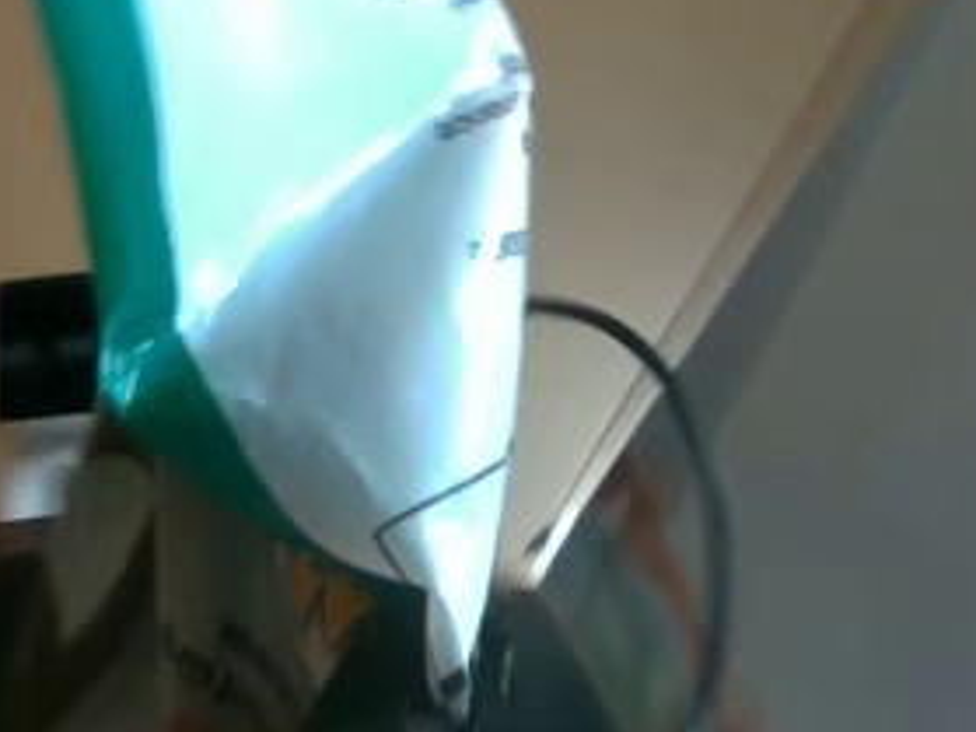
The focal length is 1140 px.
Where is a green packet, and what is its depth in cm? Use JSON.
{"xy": [288, 54], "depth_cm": 8.2}
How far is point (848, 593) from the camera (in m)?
2.34
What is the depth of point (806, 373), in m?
2.44
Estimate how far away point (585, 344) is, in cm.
90.2
